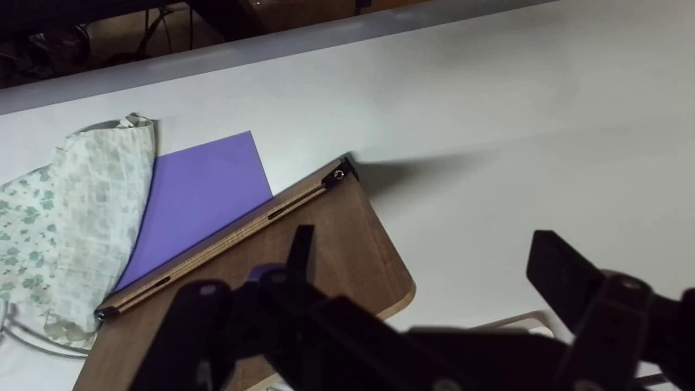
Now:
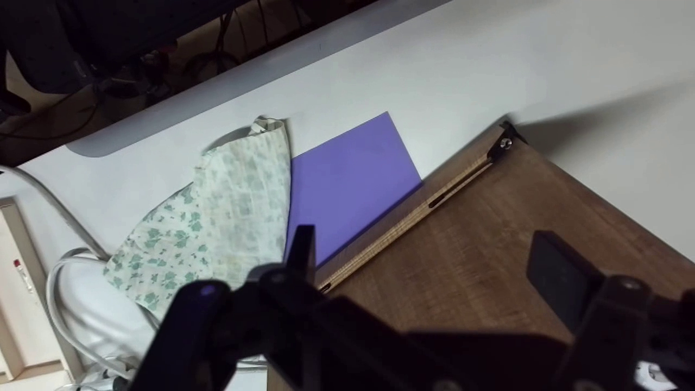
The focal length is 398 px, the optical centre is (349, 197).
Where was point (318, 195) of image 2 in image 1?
[176, 194]
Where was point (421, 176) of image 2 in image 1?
[273, 192]
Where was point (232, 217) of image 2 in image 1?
[86, 201]
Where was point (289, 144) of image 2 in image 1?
[155, 143]
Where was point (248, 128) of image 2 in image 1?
[118, 121]
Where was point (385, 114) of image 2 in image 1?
[248, 133]
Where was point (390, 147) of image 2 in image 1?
[248, 162]
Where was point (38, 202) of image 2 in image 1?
out of view
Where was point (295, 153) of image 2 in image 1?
[161, 152]
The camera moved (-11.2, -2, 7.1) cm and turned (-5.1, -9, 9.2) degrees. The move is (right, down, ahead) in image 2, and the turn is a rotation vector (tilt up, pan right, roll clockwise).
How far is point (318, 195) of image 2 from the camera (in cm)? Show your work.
Same point in image 1: (176, 194)
Lens distortion: small
With the camera's turn undone = (176, 194) rotated by (5.1, 9, -9.2) degrees = (245, 181)
Shift in x = 245 - 318 = -73 px
Pixels from centre = 245 - 349 = -104 px
Depth = (focal length * move right - pixels from centre * move ahead) / shift = (398 * (-11.2) - (-104) * 7.1) / (-73) = (-4457.6 - (-738.4)) / (-73) = -3719.2 / (-73) = 50.9 cm
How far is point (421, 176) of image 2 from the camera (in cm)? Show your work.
Same point in image 1: (273, 192)
Lens distortion: small
With the camera's turn undone = (273, 192) rotated by (5.1, 9, -9.2) degrees = (333, 164)
Shift in x = 333 - 421 = -88 px
Pixels from centre = 333 - 349 = -16 px
Depth = (focal length * move right - pixels from centre * move ahead) / shift = (398 * (-11.2) - (-16) * 7.1) / (-88) = (-4457.6 - (-113.6)) / (-88) = -4344 / (-88) = 49.4 cm
